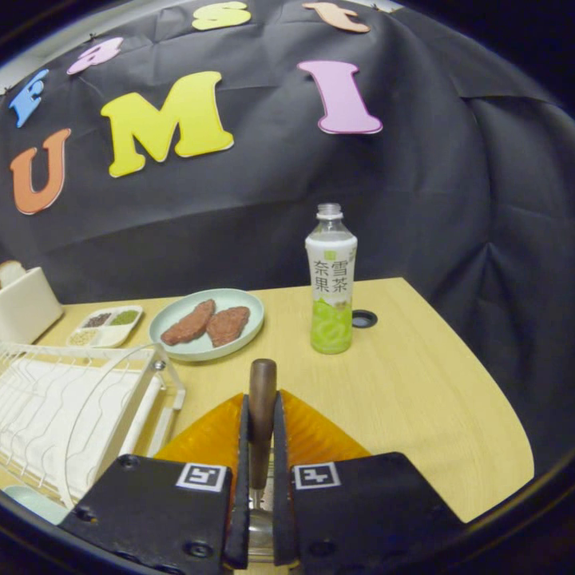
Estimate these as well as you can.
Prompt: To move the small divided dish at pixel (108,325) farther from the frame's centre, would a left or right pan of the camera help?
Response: right

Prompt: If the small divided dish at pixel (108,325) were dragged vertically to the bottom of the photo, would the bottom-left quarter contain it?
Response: yes

